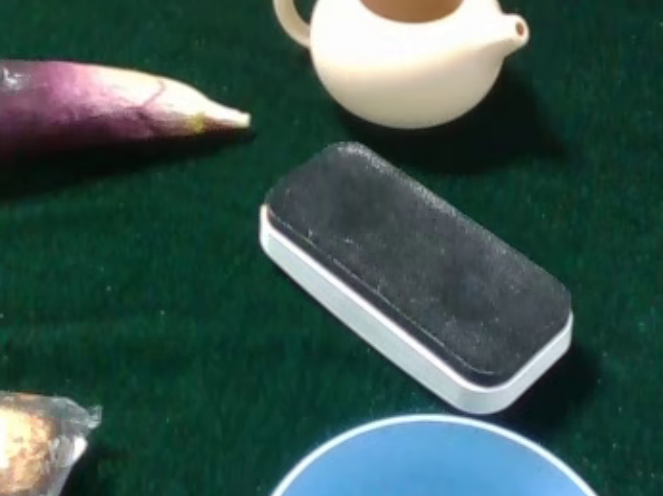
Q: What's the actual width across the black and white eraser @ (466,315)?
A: 6.3 centimeters.
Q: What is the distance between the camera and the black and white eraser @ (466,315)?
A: 42.3 centimeters.
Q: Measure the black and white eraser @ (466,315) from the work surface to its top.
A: 3.2 centimeters.
